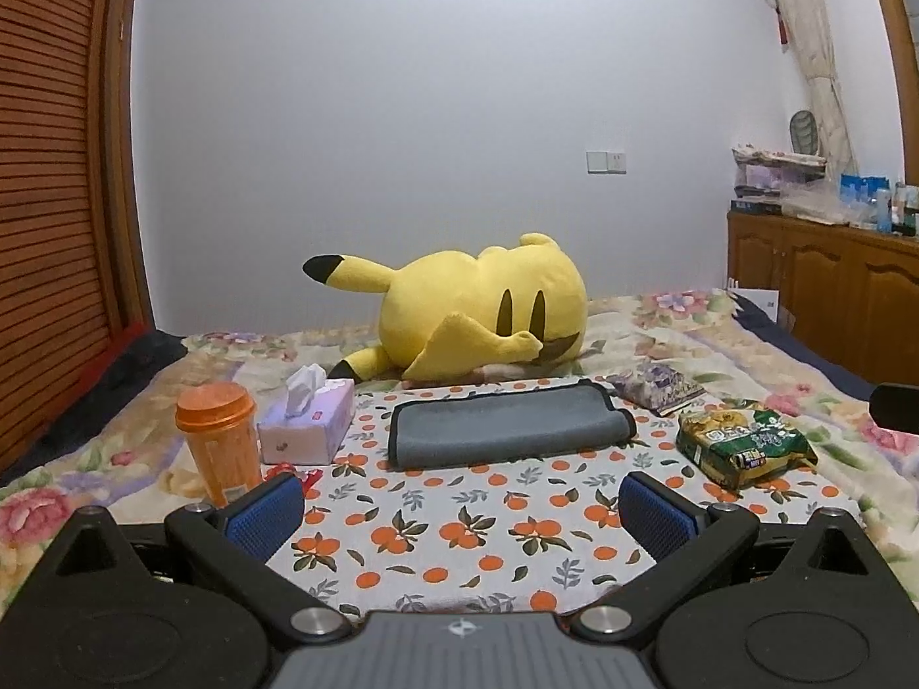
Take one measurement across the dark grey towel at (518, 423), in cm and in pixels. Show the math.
Real size ≈ 30.0 cm
Edges: (389, 440), (625, 410)
Size in the image = √((625 − 389)² + (440 − 410)²) = 238 px
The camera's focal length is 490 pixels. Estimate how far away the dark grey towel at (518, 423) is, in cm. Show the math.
Depth = focal length × real size ÷ size in the image = 490 × 30.0 ÷ 238 = 61.8 cm
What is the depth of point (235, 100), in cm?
162.7
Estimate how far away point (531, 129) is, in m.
1.780
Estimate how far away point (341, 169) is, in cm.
177.4
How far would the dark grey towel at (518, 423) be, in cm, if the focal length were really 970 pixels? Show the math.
Depth = focal length × real size ÷ size in the image = 970 × 30.0 ÷ 238 = 122.3 cm
